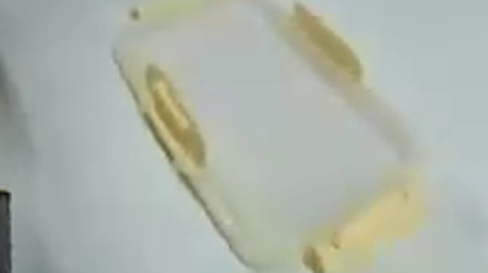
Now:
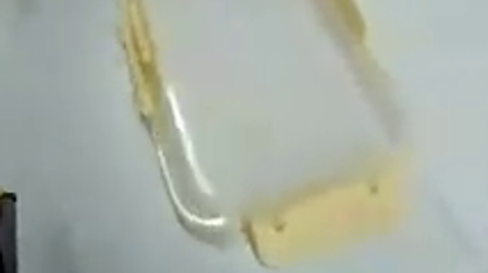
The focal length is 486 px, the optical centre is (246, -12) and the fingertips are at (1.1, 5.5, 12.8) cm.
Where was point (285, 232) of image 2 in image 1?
[341, 249]
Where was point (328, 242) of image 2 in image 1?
[378, 250]
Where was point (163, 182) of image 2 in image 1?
[218, 229]
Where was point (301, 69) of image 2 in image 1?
[313, 114]
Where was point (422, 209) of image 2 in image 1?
[448, 209]
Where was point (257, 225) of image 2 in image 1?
[319, 247]
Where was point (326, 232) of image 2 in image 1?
[375, 242]
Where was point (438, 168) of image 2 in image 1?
[452, 174]
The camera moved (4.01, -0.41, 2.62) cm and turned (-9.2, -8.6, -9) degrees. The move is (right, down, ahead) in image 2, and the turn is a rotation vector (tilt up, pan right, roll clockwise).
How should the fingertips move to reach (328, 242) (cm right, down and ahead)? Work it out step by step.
Match in image 1: (378, 250)
Lens distortion: significant, but it mostly cancels in the depth
Without the rotation = (378, 250) rotated by (9.2, 8.6, 9) degrees = (410, 188)
Shift in x = 410 − 328 = 82 px
Pixels from centre = 410 − 246 = 164 px
Depth = (focal length × move right − pixels from centre × move ahead) ÷ shift = (486 × 4.01 − 164 × 2.62) ÷ 82 = (1948.86 − 429.68) ÷ 82 = 1519.18 ÷ 82 = 18.5 cm
Right of the camera ≈ 3.5 cm
Down from the camera ≈ 10.8 cm
Offset = (right, down, depth) − fingertips = (3.5, 10.8, 18.5) − (1.1, 5.5, 12.8) = (2.4, 5.3, 5.7) cm
Would the fingertips close on that exact spot? no
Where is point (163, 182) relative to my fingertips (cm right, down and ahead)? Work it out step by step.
Match in image 1: (218, 229)
Lens distortion: significant, but it mostly cancels in the depth
Without the rotation = (218, 229) rotated by (9.2, 8.6, 9) degrees = (261, 137)
Shift in x = 261 − 163 = 98 px
Pixels from centre = 261 − 246 = 15 px
Depth = (focal length × move right − pixels from centre × move ahead) ÷ shift = (486 × 4.01 − 15 × 2.62) ÷ 98 = (1948.86 − 39.3) ÷ 98 = 1909.56 ÷ 98 = 19.5 cm
Right of the camera ≈ -3.5 cm
Down from the camera ≈ 8.3 cm
Offset = (right, down, depth) − fingertips = (-3.5, 8.3, 19.5) − (1.1, 5.5, 12.8) = (-4.6, 2.8, 6.7) cm
Would the fingertips close on that exact spot? no
